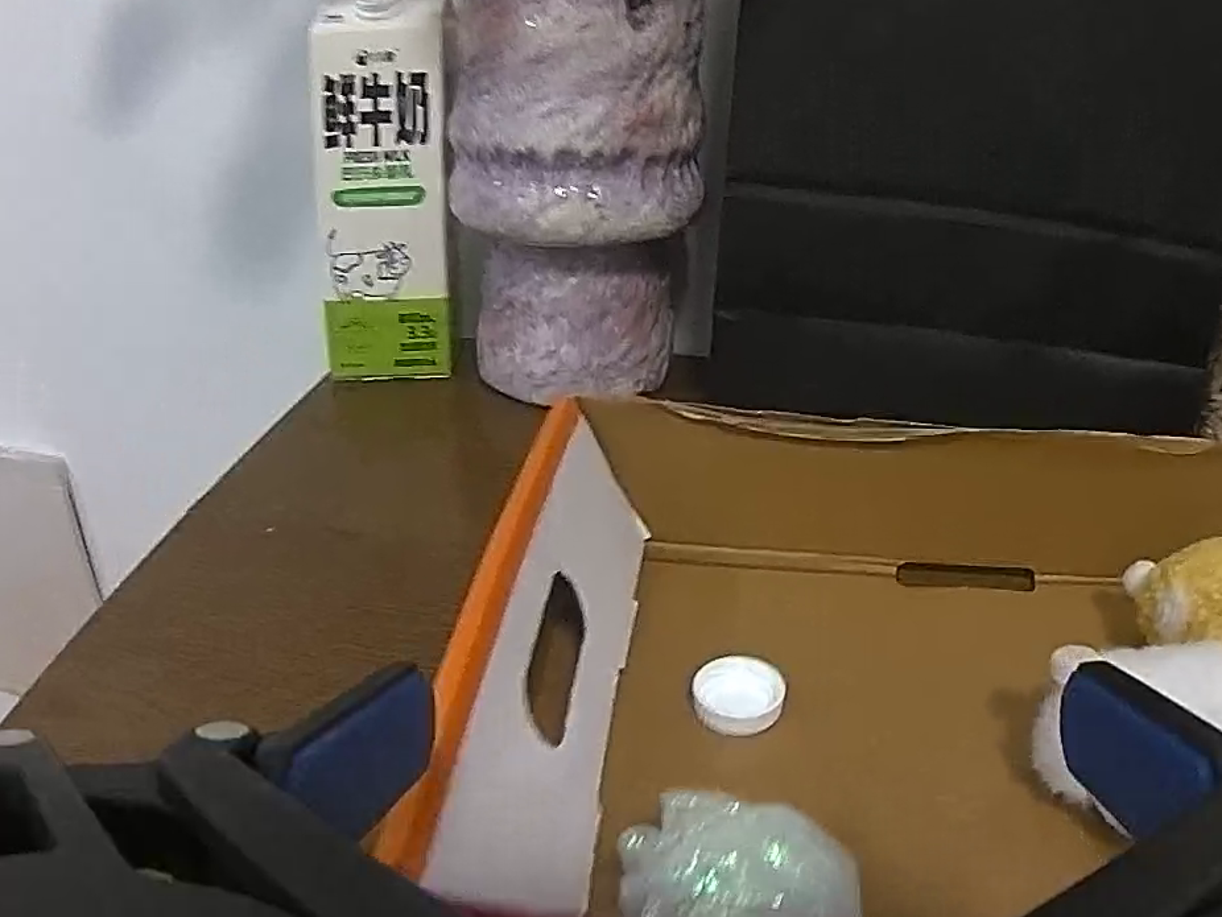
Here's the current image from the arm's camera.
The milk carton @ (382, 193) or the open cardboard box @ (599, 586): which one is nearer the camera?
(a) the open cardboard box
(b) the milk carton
a
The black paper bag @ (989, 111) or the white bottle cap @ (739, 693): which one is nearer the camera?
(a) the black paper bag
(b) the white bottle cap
b
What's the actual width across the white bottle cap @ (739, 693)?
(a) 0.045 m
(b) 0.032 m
b
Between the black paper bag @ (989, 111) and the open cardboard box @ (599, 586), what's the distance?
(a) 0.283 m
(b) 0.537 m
a
